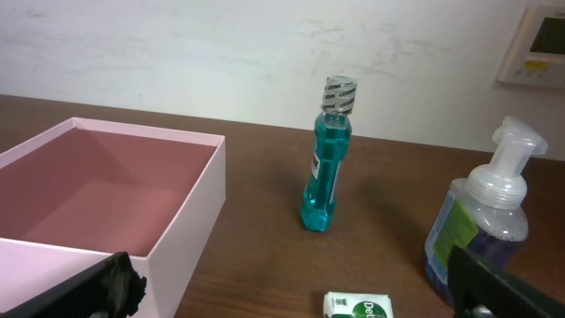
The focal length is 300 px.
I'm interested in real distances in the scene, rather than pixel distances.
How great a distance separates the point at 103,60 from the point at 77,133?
30.5 cm

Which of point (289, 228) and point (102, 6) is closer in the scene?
point (289, 228)

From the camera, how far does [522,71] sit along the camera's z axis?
0.532m

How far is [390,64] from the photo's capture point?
554 millimetres

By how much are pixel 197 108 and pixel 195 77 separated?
6.4 cm

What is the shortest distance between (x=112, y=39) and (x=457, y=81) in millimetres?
661

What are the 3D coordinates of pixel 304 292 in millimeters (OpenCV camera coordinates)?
(21, 126, 287)

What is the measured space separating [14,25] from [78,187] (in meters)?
0.443

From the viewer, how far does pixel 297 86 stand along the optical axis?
58.9cm

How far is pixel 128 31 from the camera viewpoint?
1.859 ft

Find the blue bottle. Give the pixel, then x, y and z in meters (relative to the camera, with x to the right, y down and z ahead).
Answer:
[327, 159], at (0.046, 0.000, 0.315)

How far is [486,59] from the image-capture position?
0.535 metres

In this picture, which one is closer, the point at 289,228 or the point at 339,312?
the point at 339,312

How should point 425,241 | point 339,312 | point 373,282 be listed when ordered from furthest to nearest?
point 425,241 > point 373,282 > point 339,312

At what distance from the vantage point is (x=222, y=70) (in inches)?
23.10

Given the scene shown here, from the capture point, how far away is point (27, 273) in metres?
0.208

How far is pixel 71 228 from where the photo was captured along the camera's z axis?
330mm

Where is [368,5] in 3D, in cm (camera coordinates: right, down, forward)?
(14.6, -26.2, 51.2)
